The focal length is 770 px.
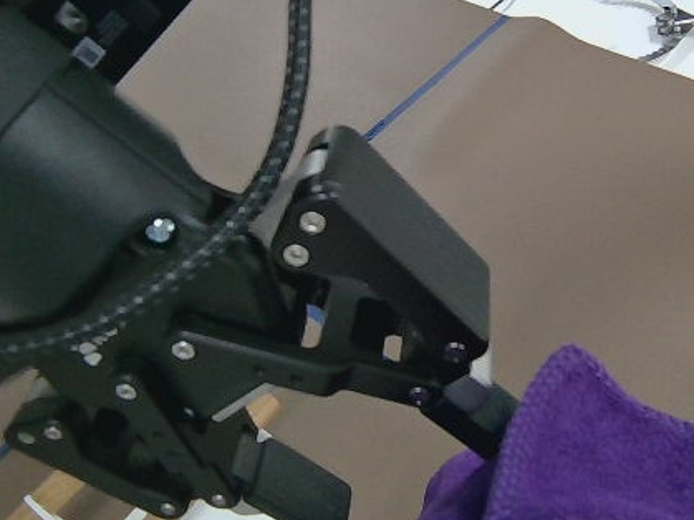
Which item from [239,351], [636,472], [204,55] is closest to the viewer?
[636,472]

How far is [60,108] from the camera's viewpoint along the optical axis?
0.525 feet

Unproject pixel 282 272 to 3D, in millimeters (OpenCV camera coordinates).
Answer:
(-15, 3, 184)

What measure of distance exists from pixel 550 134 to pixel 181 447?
54.8cm

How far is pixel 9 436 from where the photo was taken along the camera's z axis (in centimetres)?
22.6

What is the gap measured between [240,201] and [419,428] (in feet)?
1.34

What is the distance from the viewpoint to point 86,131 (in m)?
0.16

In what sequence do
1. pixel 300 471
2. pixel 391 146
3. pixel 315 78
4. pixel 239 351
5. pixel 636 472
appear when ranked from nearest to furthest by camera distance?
1. pixel 636 472
2. pixel 239 351
3. pixel 300 471
4. pixel 391 146
5. pixel 315 78

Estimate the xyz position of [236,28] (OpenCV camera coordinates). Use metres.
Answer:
(-0.129, -0.270, 0.899)

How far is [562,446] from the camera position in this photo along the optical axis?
17.0 cm

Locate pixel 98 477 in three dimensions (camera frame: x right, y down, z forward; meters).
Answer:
(-0.072, 0.064, 0.234)

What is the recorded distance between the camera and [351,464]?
529 mm

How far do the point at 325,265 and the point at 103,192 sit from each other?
1.92 inches

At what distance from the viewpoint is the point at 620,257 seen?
1.921 feet

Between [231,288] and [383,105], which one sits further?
[383,105]

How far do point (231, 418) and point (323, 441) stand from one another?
1.076 ft

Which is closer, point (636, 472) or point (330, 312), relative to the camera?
point (636, 472)

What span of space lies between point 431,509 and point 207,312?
71 millimetres

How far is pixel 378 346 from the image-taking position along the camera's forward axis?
0.639 feet

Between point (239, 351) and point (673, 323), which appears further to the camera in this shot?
point (673, 323)

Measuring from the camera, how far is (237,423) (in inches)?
9.11

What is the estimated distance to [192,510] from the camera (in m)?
0.53

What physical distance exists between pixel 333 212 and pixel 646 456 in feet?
0.30
